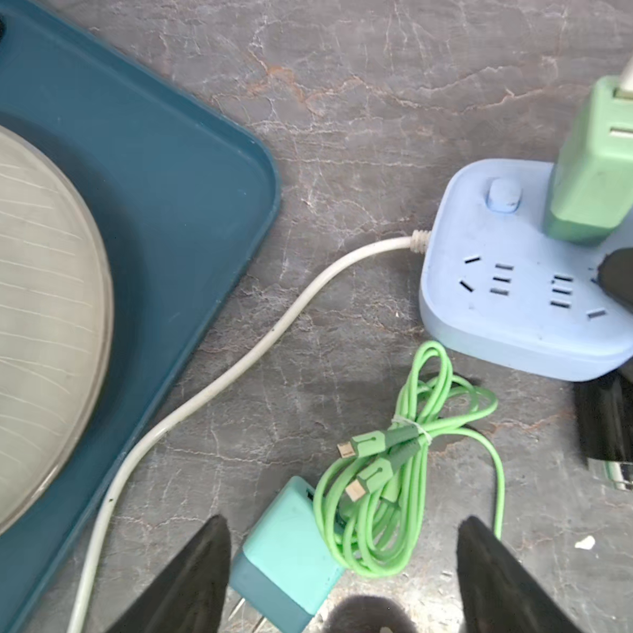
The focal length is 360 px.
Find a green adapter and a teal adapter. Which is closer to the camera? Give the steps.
Green adapter: at (607, 166), depth ≈ 11.9 cm
Teal adapter: at (288, 550), depth ≈ 15.2 cm
Depths: 11.9 < 15.2
Closer to the camera: green adapter
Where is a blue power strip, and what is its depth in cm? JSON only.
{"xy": [529, 300], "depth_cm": 14.5}
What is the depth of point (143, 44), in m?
0.215
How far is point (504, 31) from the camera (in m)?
0.241
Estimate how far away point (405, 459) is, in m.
0.159
